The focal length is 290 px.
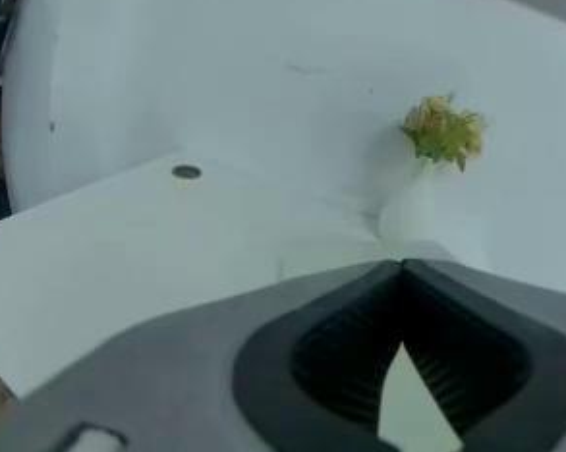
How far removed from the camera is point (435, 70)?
0.484m

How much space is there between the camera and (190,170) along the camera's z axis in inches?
29.43

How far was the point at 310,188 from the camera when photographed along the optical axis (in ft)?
2.415

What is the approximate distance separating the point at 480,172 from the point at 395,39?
365 mm

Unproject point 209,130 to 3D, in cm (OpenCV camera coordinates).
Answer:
(-20.3, -23.9, 78.5)

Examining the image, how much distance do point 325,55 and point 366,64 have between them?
0.316ft

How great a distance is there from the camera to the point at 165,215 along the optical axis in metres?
0.587

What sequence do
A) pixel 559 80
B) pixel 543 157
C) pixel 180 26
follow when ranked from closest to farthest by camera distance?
pixel 559 80 < pixel 543 157 < pixel 180 26

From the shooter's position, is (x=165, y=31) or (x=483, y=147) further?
(x=165, y=31)

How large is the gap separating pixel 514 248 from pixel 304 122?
61.7cm

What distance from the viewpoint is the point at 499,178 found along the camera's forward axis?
21.03 inches

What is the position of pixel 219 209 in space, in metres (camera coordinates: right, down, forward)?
(-0.129, -0.031, 0.636)

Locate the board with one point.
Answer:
[422, 408]

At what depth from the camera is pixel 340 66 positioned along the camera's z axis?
0.568 meters

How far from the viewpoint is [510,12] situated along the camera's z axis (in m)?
0.354

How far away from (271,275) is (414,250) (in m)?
0.301

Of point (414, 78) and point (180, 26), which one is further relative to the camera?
point (180, 26)

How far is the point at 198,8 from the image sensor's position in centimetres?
65.2
